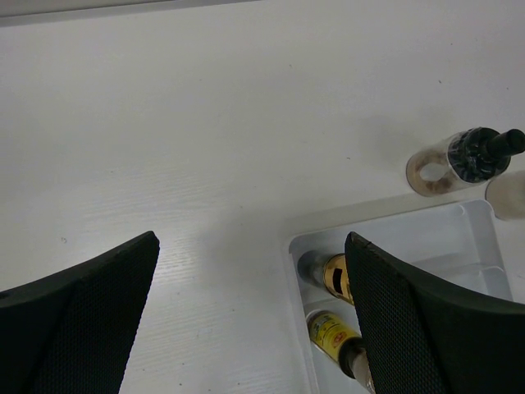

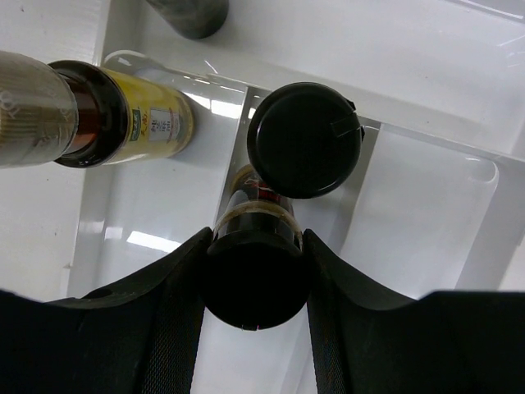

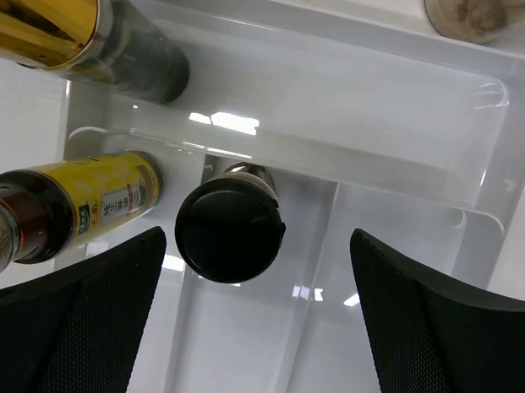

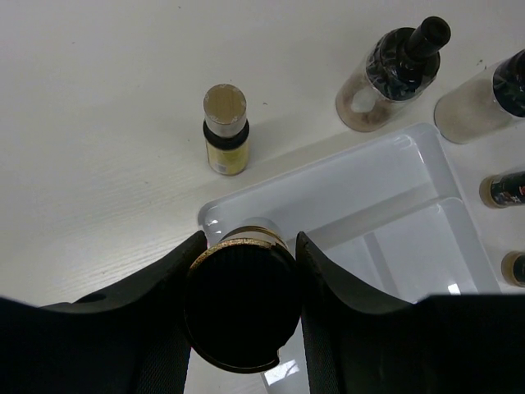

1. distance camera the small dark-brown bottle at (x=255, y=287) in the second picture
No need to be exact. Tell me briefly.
11 centimeters.
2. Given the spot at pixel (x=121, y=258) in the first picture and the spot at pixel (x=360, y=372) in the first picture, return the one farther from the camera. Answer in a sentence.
The spot at pixel (x=360, y=372) in the first picture, it's more distant.
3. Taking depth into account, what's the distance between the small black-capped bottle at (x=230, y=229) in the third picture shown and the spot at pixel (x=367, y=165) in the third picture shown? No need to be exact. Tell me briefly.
roughly 13 centimeters
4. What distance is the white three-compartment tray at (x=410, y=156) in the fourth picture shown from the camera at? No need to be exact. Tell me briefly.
Somewhere near 38 centimeters.
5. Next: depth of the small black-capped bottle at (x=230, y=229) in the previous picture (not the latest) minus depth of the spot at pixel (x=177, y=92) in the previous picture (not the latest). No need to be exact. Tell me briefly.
Roughly -9 centimeters.
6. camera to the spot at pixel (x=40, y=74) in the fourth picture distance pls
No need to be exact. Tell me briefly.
About 35 centimeters from the camera.
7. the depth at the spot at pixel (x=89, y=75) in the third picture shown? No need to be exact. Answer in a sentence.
The depth is 13 centimeters.
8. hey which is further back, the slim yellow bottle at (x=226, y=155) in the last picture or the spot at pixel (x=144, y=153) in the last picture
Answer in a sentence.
My answer is the spot at pixel (x=144, y=153) in the last picture.
